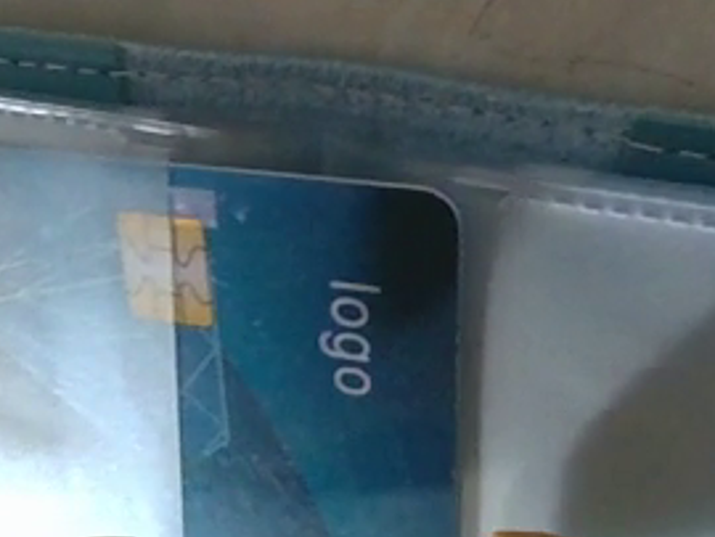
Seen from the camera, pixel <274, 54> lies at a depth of 0.091 meters.
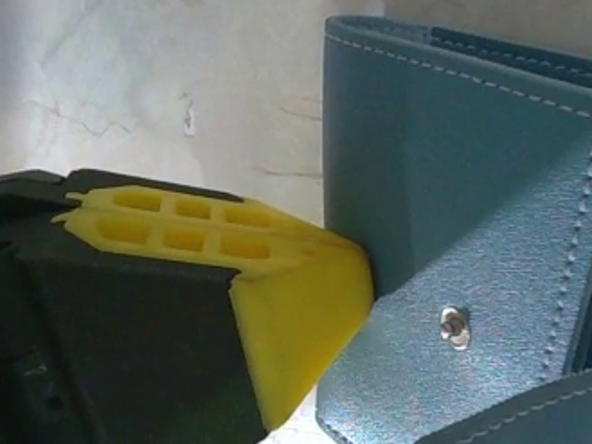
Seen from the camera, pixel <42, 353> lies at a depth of 0.134 meters.
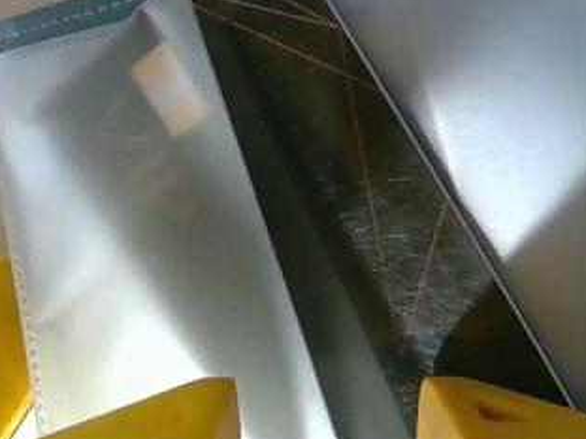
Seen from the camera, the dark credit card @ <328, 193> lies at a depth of 0.087 meters.
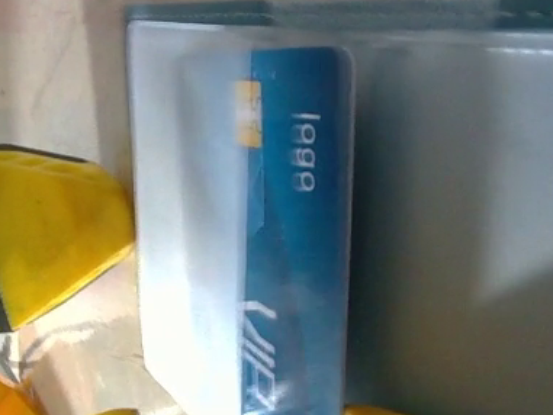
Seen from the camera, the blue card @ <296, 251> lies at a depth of 0.086 meters.
